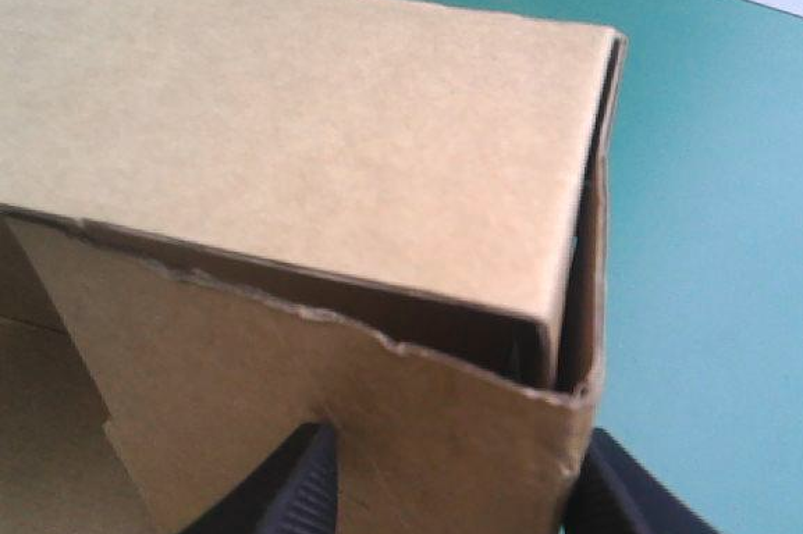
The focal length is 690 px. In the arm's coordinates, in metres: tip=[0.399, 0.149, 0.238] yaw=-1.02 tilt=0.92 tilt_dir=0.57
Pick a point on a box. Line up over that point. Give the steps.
Box: at (292, 210)
Where the gripper would land: (451, 473)
Error right in the picture: about -0.026 m
Error up in the picture: about 0.032 m
Picture right, in the arm's axes = (cos(yaw), sin(yaw)) = (cos(-1.02), sin(-1.02)) = (0.523, -0.852)
Picture up, in the arm's axes = (-sin(yaw), cos(yaw)) = (0.852, 0.523)
Move = error right * picture right + error up * picture up = -0.026 * (0.523, -0.852) + 0.032 * (0.852, 0.523) = (0.014, 0.039) m
New position = tip + move = (0.399, 0.149) + (0.014, 0.039) = (0.413, 0.188) m
Distance to move = sqrt(0.014^2 + 0.039^2) = 0.041 m
Lined up to begin with (within 0.02 m)? 0.041 >= 0.02, so no
